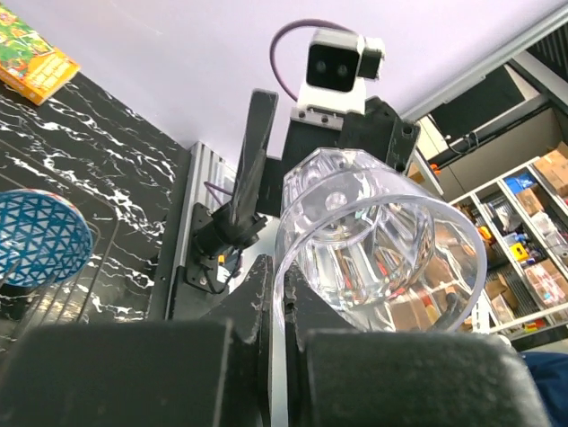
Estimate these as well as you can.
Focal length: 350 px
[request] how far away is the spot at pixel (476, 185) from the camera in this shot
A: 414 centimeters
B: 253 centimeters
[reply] A: 414 centimeters
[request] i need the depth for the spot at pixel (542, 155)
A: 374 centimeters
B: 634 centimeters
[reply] A: 374 centimeters
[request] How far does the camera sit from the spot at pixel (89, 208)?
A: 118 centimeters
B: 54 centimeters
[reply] B: 54 centimeters
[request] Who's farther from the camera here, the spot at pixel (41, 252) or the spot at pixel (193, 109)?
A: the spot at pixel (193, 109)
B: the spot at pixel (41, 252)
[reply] A: the spot at pixel (193, 109)
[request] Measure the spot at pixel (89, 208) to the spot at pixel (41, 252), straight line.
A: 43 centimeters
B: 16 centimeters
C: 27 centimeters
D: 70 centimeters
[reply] B: 16 centimeters
